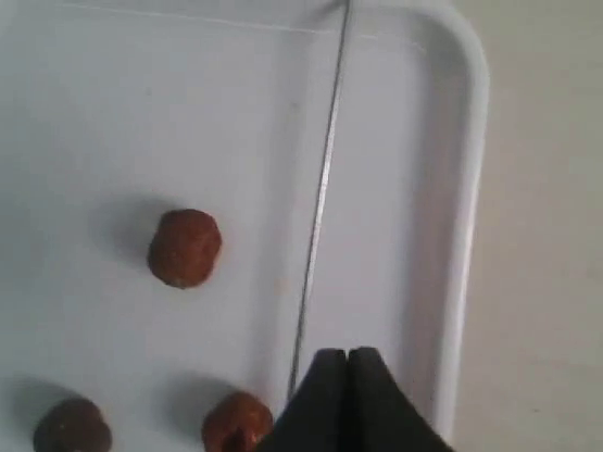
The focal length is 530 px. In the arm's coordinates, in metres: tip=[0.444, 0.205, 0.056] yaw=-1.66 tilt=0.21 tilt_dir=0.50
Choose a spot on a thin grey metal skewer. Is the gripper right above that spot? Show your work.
Thin grey metal skewer: at (327, 160)
Spot straight below the gripper: (366, 298)
Error right in the image ≈ -0.015 m
Error up in the image ≈ 0.048 m
Image right, in the arm's axes = (cos(yaw), sin(yaw)) = (cos(-1.66), sin(-1.66)) = (-0.089, -0.996)
Image up, in the arm's axes = (-sin(yaw), cos(yaw)) = (0.996, -0.089)
Move = error right * image right + error up * image up = -0.015 * (-0.089, -0.996) + 0.048 * (0.996, -0.089) = (0.049, 0.011) m
Goal = tip + move = (0.444, 0.205) + (0.049, 0.011) = (0.493, 0.216) m
Distance to move = sqrt(0.049^2 + 0.011^2) = 0.050 m
Lined up (within 0.02 m)? 0.050 >= 0.02, so no
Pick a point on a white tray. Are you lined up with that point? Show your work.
White tray: at (141, 108)
Spot straight below the gripper: (366, 298)
Error right in the image ≈ -0.081 m
Error up in the image ≈ 0.064 m
Image right, in the arm's axes = (cos(yaw), sin(yaw)) = (cos(-1.66), sin(-1.66)) = (-0.089, -0.996)
Image up, in the arm's axes = (-sin(yaw), cos(yaw)) = (0.996, -0.089)
Move = error right * image right + error up * image up = -0.081 * (-0.089, -0.996) + 0.064 * (0.996, -0.089) = (0.071, 0.075) m
Goal = tip + move = (0.444, 0.205) + (0.071, 0.075) = (0.515, 0.280) m
Distance to move = sqrt(0.071^2 + 0.075^2) = 0.103 m
Lined up (within 0.02 m)? 0.103 >= 0.02, so no
